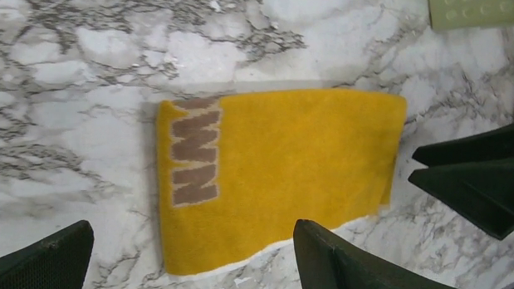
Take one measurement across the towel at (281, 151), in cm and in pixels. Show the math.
True span ≈ 12.4 cm
Opposite edges: (277, 91), (288, 238)
Span in the image = sqrt((288 - 277)^2 + (238 - 91)^2) = 147 px
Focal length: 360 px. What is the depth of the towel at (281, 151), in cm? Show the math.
Distance = focal length * true span / span in the image = 360 * 12.4 / 147 = 30.4 cm
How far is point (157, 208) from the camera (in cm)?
26.4
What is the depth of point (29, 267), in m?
0.10
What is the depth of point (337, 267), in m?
0.10
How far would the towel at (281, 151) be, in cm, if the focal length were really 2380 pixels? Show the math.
Distance = focal length * true span / span in the image = 2380 * 12.4 / 147 = 200.8 cm
